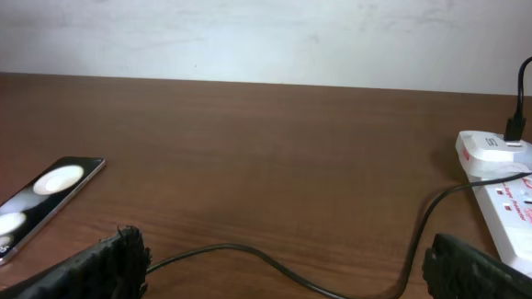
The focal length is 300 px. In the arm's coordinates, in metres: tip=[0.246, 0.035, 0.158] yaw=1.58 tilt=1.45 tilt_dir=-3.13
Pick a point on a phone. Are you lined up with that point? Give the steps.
Phone: pixel (26, 212)
Where the gripper would land if lowered vertically: below the image
Error right in the image: about -0.309 m
Error up in the image: about 0.178 m
Image right, in the arm's axes = (cos(yaw), sin(yaw)) = (cos(1.58), sin(1.58)) = (-0.009, 1.000)
Image up, in the arm's axes = (-sin(yaw), cos(yaw)) = (-1.000, -0.009)
Move = error right * image right + error up * image up = -0.309 * (-0.009, 1.000) + 0.178 * (-1.000, -0.009) = (-0.175, -0.311) m
New position = tip + move = (0.246, 0.035) + (-0.175, -0.311) = (0.071, -0.276) m
Distance to move = sqrt((-0.175)^2 + (-0.311)^2) = 0.357 m
Lined up (within 0.02 m)? 0.357 >= 0.02, so no
